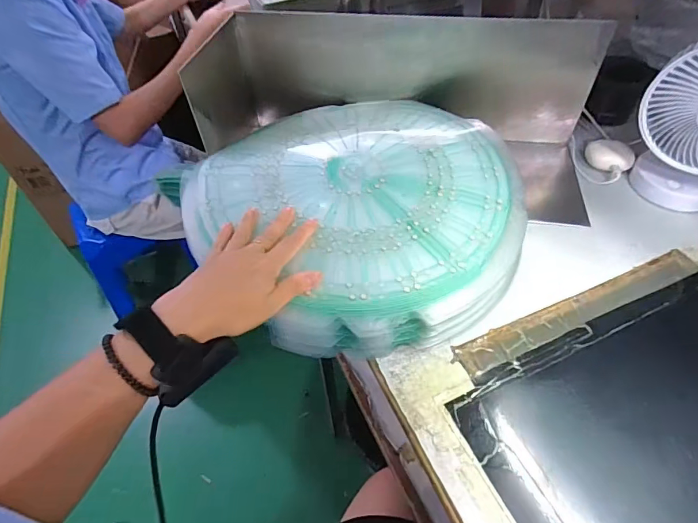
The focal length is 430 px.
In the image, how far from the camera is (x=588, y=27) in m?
0.519

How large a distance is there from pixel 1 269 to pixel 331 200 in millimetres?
1722

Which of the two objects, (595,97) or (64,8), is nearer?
(595,97)

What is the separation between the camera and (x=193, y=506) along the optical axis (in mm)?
1062

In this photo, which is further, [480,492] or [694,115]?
[694,115]

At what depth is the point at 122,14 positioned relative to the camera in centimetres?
108.5

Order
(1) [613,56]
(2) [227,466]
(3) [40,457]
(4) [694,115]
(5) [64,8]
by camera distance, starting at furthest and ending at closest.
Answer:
1. (2) [227,466]
2. (5) [64,8]
3. (1) [613,56]
4. (4) [694,115]
5. (3) [40,457]

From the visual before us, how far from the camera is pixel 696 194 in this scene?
52.4 cm

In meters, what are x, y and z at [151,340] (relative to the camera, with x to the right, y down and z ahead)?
(-0.142, 0.056, 0.311)

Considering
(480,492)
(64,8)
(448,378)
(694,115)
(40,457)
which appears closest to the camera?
(40,457)

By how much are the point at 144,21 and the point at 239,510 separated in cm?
125.5

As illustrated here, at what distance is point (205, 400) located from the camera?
1.135 meters

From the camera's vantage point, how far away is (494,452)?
0.355 meters

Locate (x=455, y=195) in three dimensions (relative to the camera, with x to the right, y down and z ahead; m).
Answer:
(0.116, -0.072, 0.472)

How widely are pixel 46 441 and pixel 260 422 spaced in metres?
0.965

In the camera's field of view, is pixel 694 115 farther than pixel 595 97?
No

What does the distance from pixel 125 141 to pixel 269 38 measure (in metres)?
0.410

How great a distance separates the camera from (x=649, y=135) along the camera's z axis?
19.90 inches

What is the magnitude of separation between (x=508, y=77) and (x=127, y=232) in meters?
0.912

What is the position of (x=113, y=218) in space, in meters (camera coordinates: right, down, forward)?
(-0.553, -0.102, 1.017)

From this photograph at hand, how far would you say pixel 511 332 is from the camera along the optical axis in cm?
43.4

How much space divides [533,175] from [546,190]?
3.5 cm

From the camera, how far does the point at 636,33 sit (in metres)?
0.582
